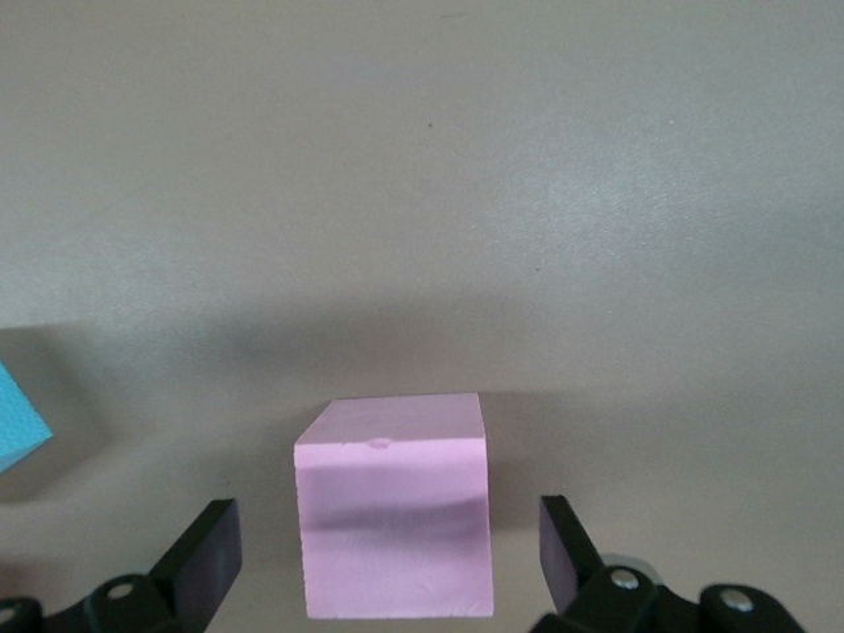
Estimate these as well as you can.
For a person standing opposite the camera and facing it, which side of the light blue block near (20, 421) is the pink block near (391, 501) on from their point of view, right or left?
left
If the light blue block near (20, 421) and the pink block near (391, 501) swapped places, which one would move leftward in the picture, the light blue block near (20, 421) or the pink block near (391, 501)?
the pink block
